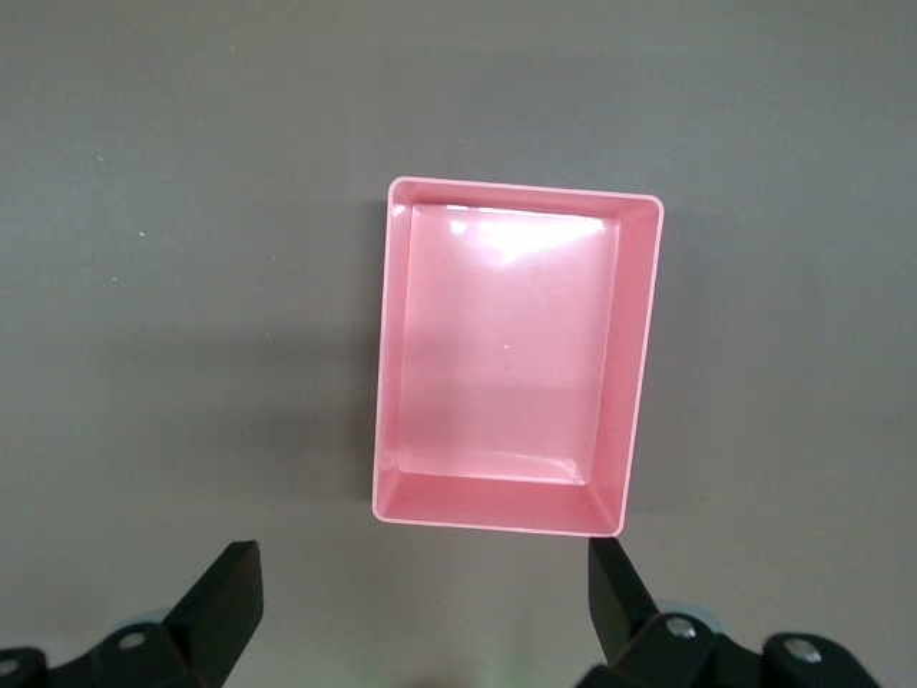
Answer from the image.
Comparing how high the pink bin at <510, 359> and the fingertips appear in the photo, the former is higher.
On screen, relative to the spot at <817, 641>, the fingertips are higher.
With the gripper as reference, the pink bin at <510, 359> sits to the right.
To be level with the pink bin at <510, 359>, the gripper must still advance 17 inches.
